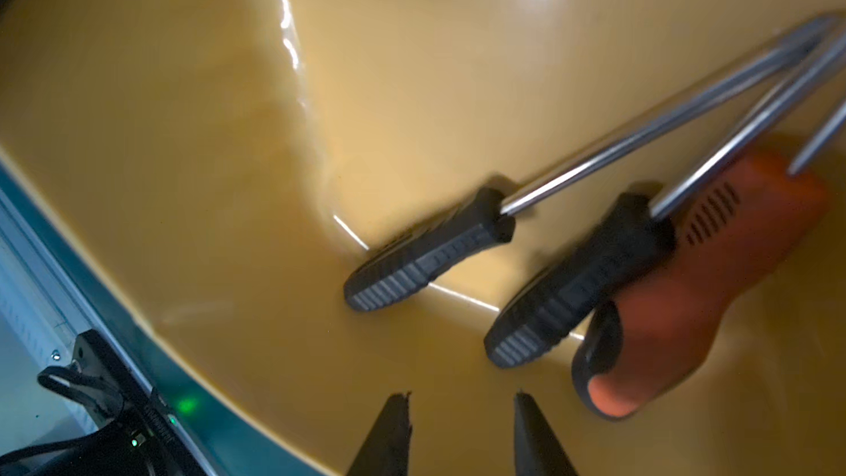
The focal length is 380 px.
[request] Moving the center of a region of interest from the orange handle at <701, 274> over to the black handle at <442, 241>, is the horizontal move to the right or left?
[reply] left
[request] An arrow in the image starts at the orange handle at <701, 274> and ends at the black handle at <442, 241>. Ignoring vertical movement, which way does it point, right or left?
[reply] left
